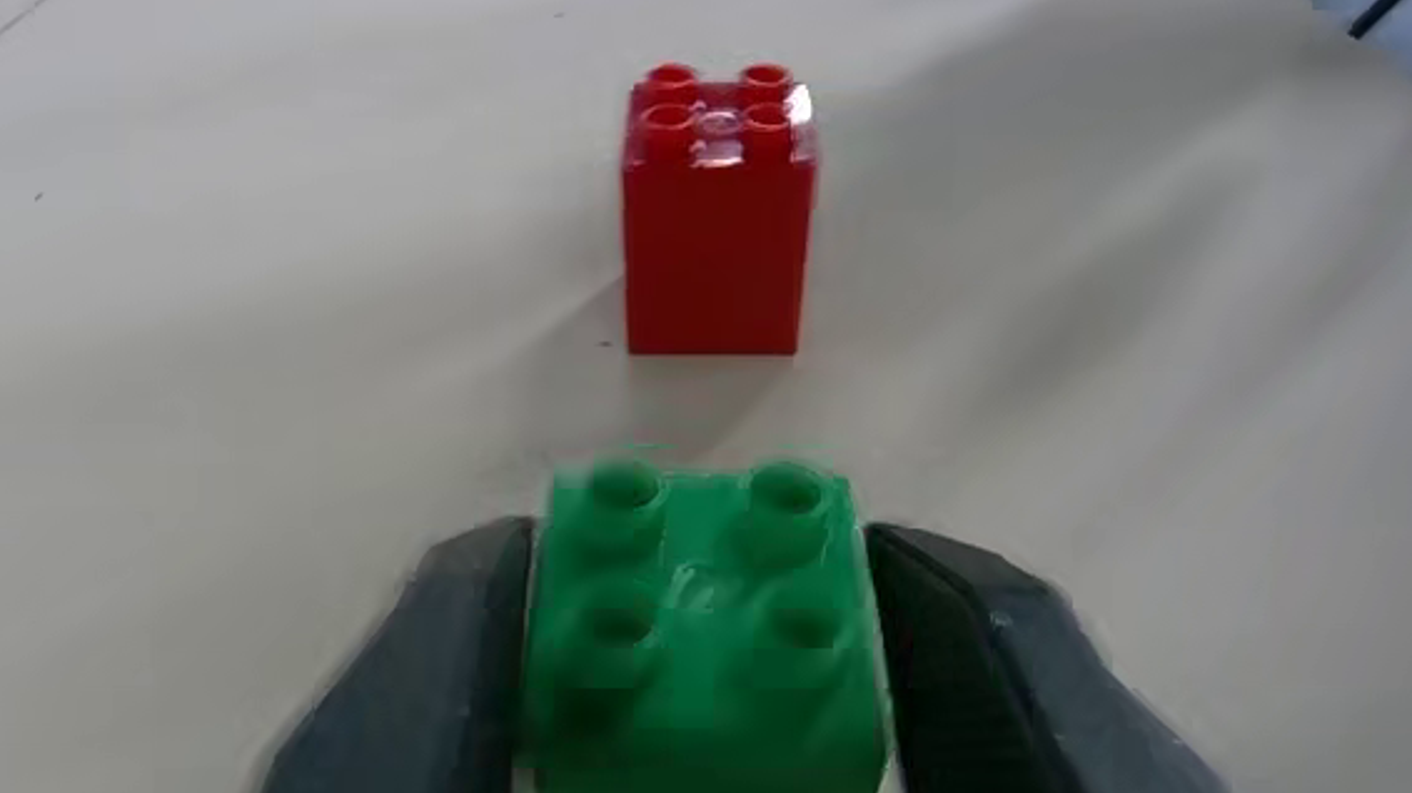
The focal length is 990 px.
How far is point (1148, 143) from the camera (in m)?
0.21
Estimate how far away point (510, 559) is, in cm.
9.2
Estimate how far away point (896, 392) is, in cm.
16.4
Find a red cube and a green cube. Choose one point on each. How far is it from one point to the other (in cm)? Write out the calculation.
Red cube: pixel (719, 153), depth: about 14.8 cm
Green cube: pixel (702, 682), depth: about 8.4 cm
Offset in the image plane: about 6.8 cm
Depth offset = 14.8 - 8.4 = 6.4 cm
Straight-line distance = sqrt(offset in the image plane^2 + depth offset^2) = sqrt(6.8^2 + 6.4^2) = 9.3 cm
